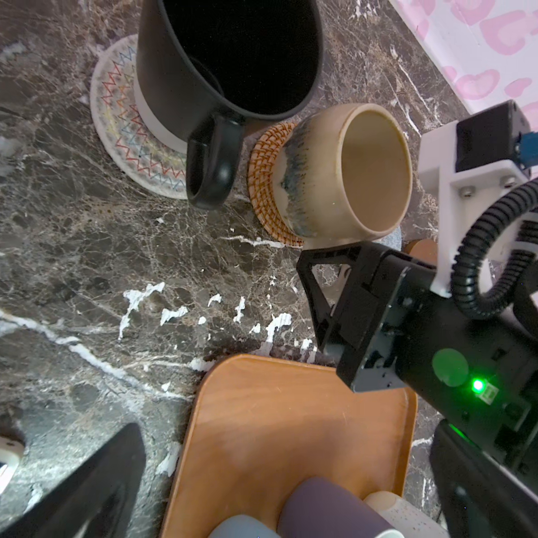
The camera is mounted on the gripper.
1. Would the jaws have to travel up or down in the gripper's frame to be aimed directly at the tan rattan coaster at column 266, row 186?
up
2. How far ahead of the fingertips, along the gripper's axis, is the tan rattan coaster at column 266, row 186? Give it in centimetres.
approx. 20.1 cm
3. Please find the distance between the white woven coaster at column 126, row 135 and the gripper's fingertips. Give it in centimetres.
approx. 20.0 cm
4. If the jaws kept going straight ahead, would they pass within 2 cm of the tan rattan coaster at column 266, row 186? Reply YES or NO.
NO
